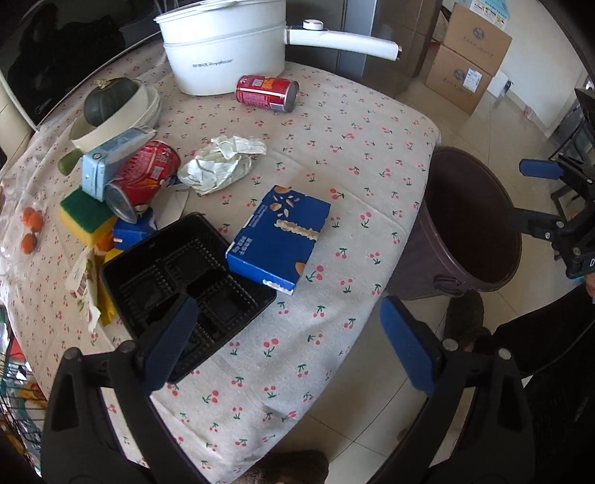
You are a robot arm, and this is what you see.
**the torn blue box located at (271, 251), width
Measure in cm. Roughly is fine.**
6

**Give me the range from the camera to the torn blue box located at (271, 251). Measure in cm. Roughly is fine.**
17

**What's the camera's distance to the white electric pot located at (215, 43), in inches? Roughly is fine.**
9

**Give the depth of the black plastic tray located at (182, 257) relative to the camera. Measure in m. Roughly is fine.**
0.19

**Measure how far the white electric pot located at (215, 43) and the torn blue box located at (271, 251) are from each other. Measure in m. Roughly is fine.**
0.31

